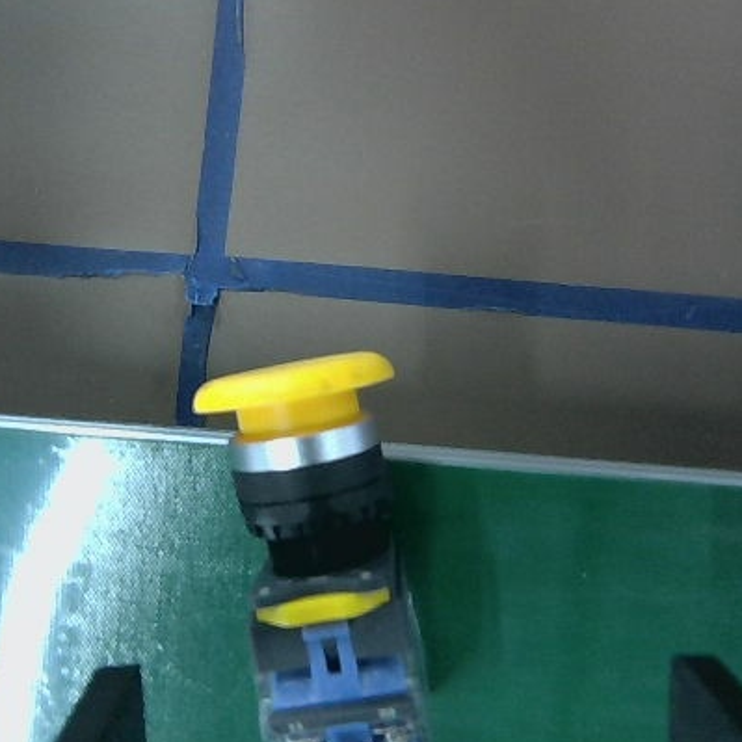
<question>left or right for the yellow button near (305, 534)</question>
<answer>Left.</answer>
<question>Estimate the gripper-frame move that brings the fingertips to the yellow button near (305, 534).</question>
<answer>Left by 0.018 m / up by 0.023 m / forward by 0.014 m.</answer>
